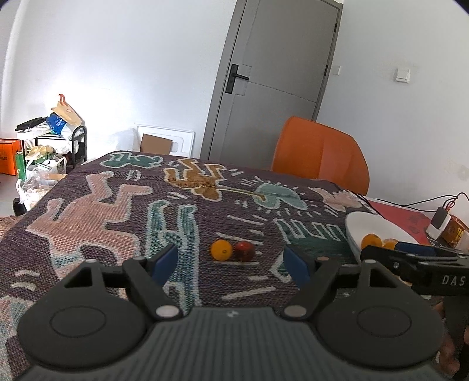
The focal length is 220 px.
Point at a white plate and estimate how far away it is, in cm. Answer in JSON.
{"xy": [360, 224], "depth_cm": 34.9}
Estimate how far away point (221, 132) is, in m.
1.667
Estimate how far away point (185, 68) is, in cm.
139.2
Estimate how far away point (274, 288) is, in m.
0.221
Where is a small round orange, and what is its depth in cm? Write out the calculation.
Location: (220, 249)
Opposite edges: (210, 250), (232, 250)
Apparent size = 232 - 210 = 22 px
True size ≈ 2.5 cm
Distance = focal length × true size / apparent size = 220 × 2.5 / 22 = 25.0 cm
